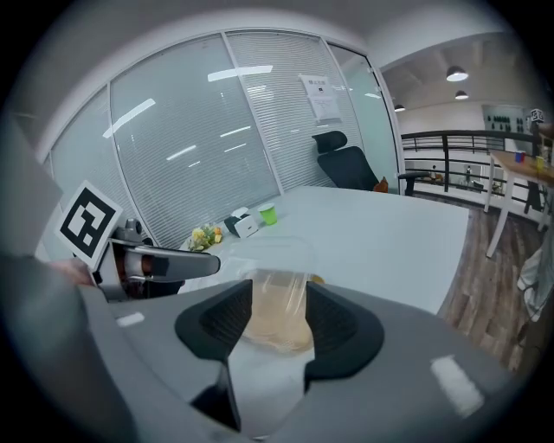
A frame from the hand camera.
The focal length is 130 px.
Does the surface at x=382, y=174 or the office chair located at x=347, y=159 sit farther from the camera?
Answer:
surface at x=382, y=174
